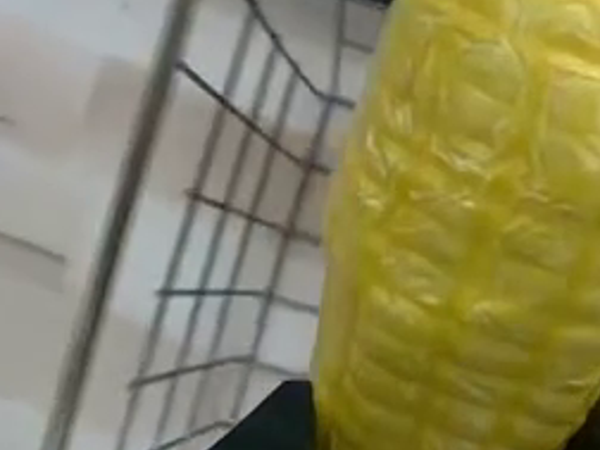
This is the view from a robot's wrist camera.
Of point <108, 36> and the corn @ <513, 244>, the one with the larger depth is point <108, 36>.
